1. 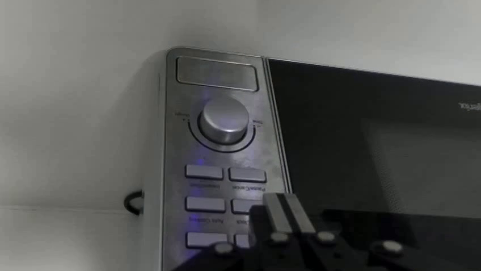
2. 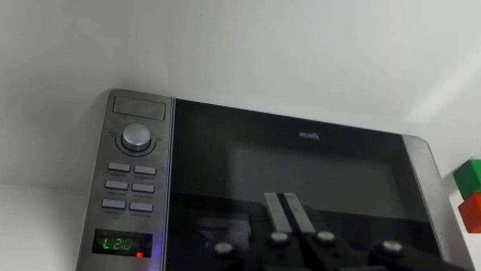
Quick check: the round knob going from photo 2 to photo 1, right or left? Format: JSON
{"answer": "right"}
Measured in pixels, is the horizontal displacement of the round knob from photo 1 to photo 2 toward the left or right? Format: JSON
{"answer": "left"}
